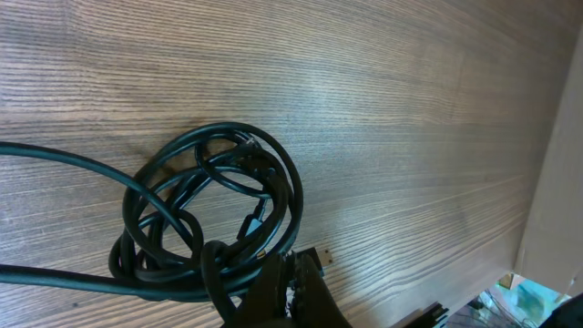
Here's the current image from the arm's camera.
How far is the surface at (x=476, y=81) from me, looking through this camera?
about 44.0 centimeters
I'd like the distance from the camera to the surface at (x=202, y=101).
about 21.9 centimeters
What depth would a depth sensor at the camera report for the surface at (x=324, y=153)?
about 30.0 centimeters
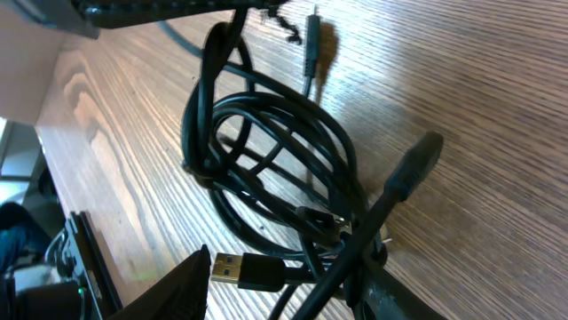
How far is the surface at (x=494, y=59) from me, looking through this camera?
about 15.4 centimeters
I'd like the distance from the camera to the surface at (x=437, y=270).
about 15.7 centimeters
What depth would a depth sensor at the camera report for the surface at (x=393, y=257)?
about 17.1 centimeters
